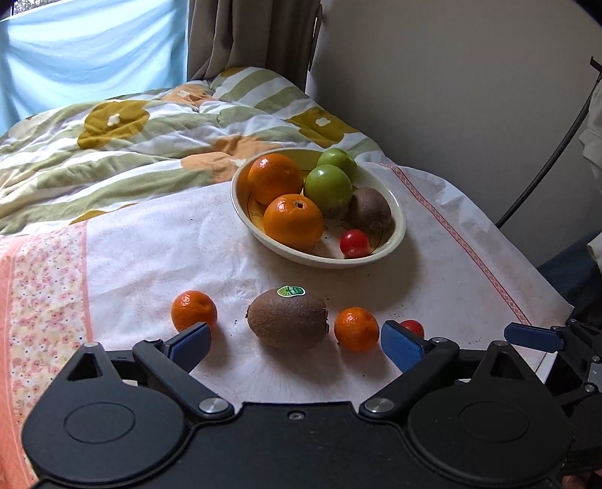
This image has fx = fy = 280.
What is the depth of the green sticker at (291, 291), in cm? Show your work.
Physical size ≈ 2.2 cm
Edges: (277, 291), (305, 291)
Size in the image = 305 − 277 = 28 px
Distance = focal length × physical size / size in the image = 280 × 2.2 / 28 = 22.0 cm
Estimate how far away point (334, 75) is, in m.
1.111
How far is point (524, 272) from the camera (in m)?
0.292
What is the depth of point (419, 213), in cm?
38.2
